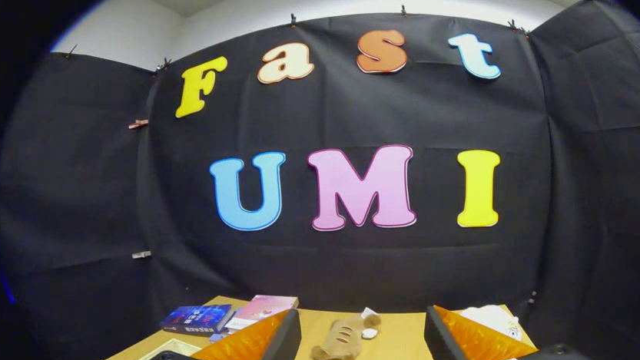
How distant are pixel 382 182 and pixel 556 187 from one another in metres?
0.716

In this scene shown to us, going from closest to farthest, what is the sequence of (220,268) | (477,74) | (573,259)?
(573,259), (477,74), (220,268)

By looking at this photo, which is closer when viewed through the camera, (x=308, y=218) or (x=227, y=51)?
(x=308, y=218)

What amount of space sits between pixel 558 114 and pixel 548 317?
39.19 inches

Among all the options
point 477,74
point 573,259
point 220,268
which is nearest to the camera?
point 573,259

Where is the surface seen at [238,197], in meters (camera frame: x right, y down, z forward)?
(-0.329, 0.072, 0.978)

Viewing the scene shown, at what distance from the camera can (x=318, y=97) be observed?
3.030 ft

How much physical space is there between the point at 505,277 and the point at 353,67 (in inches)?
44.45

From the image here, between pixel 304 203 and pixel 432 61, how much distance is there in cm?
81.7

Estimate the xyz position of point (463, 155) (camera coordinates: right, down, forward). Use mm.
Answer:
(499, -115, 788)

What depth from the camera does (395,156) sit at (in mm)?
838

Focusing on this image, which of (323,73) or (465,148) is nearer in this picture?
(465,148)

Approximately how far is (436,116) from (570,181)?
0.612m

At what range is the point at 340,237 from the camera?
862 mm

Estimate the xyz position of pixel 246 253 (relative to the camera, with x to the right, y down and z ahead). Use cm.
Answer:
(-31.3, 33.3, 96.7)

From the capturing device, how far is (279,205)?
930mm

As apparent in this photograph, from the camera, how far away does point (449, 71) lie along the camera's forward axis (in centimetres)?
82.1

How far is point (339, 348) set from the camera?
19.01 inches

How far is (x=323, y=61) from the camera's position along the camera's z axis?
0.927 m

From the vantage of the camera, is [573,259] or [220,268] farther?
[220,268]

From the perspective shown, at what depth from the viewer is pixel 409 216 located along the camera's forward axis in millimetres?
813

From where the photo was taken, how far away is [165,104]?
1.124 metres

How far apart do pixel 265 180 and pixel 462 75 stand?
90.4 centimetres
